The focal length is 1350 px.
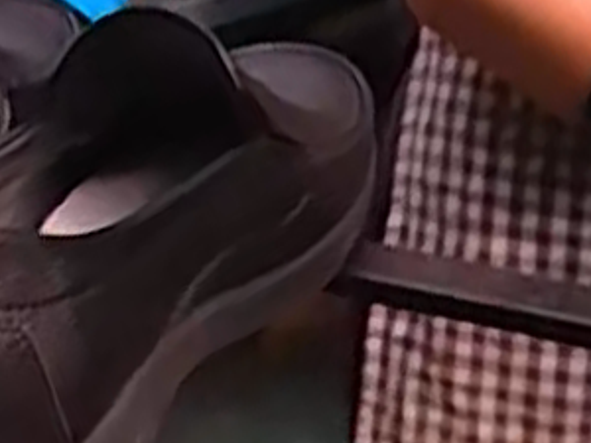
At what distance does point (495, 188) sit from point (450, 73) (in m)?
0.070

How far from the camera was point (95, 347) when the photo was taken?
0.333 metres

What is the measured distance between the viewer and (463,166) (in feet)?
2.511

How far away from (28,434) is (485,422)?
495 mm

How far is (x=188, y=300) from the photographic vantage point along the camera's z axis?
0.383m

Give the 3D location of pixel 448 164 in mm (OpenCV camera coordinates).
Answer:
(84, -31, 772)

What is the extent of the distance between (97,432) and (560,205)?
44.8cm

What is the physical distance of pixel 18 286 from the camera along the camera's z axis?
311mm

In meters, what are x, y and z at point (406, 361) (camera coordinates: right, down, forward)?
(0.064, 0.081, 0.790)

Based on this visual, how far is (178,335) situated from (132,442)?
40mm

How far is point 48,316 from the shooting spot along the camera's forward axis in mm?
316

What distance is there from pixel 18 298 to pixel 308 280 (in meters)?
0.167

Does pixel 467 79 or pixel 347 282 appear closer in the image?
pixel 347 282

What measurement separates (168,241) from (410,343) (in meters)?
0.440

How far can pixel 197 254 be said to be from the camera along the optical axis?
0.376m

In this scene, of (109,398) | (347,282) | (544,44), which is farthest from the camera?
(544,44)

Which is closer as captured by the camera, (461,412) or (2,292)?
(2,292)

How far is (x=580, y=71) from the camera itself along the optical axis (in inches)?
28.24

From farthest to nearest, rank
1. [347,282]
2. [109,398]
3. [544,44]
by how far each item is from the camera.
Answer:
1. [544,44]
2. [347,282]
3. [109,398]

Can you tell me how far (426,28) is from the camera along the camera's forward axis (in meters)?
0.788

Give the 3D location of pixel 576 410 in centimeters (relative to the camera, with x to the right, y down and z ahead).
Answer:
(15.3, 10.4, 76.1)

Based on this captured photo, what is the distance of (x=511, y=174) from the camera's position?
0.746m

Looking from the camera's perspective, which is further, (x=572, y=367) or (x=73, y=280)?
(x=572, y=367)
